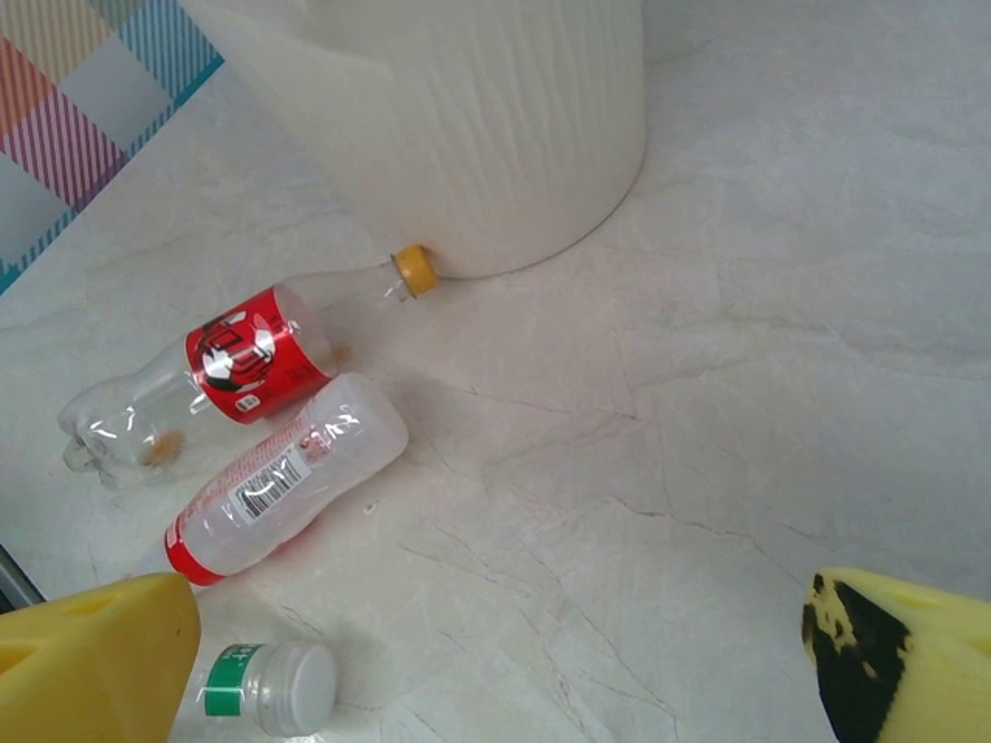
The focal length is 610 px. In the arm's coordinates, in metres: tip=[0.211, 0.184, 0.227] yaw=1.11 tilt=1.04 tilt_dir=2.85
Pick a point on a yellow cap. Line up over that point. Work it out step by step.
Yellow cap: pixel (414, 267)
Going straight down, the gripper lands at: (634, 700)
Error right in the image: about -0.099 m
Error up in the image: about 0.236 m
Image right, in the arm's axes = (cos(yaw), sin(yaw)) = (cos(1.11), sin(1.11)) = (0.445, 0.896)
Image up, in the arm's axes = (-sin(yaw), cos(yaw)) = (-0.896, 0.445)
Move = error right * image right + error up * image up = -0.099 * (0.445, 0.896) + 0.236 * (-0.896, 0.445) = (-0.256, 0.016) m
Goal = tip + move = (0.211, 0.184) + (-0.256, 0.016) = (-0.045, 0.200) m
Distance to move = sqrt((-0.256)^2 + 0.016^2) = 0.256 m
Lined up to begin with (within 0.02 m)? 0.256 >= 0.02, so no
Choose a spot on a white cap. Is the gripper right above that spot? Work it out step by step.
White cap: pixel (298, 684)
Going straight down, the gripper lands at: (634, 700)
Error right in the image: about -0.147 m
Error up in the image: about 0.006 m
Image right, in the arm's axes = (cos(yaw), sin(yaw)) = (cos(1.11), sin(1.11)) = (0.445, 0.896)
Image up, in the arm's axes = (-sin(yaw), cos(yaw)) = (-0.896, 0.445)
Move = error right * image right + error up * image up = -0.147 * (0.445, 0.896) + 0.006 * (-0.896, 0.445) = (-0.071, -0.129) m
Goal = tip + move = (0.211, 0.184) + (-0.071, -0.129) = (0.140, 0.055) m
Distance to move = sqrt((-0.071)^2 + (-0.129)^2) = 0.147 m
Lined up (within 0.02 m)? 0.147 >= 0.02, so no
